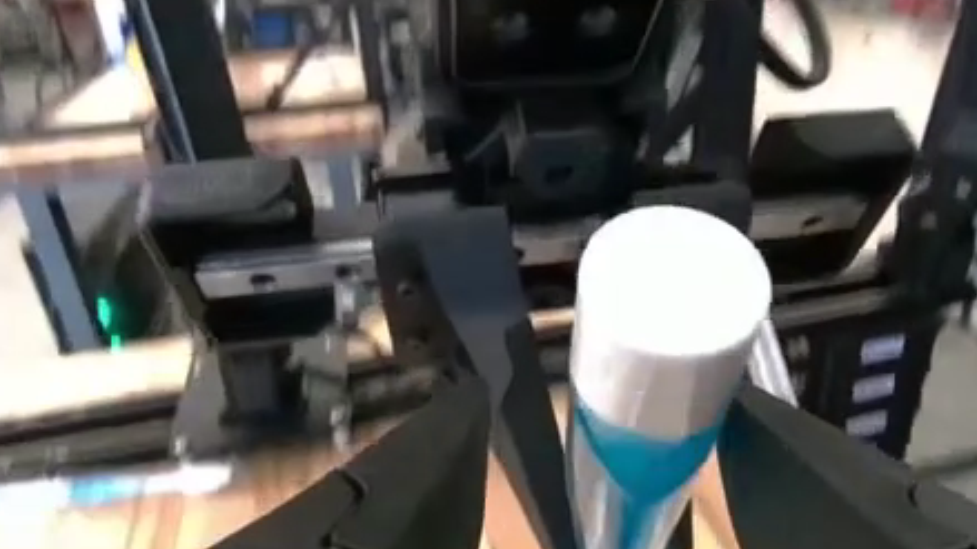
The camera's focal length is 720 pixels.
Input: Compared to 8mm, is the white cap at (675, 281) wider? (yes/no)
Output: yes
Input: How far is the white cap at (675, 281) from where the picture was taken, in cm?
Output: 8.2cm
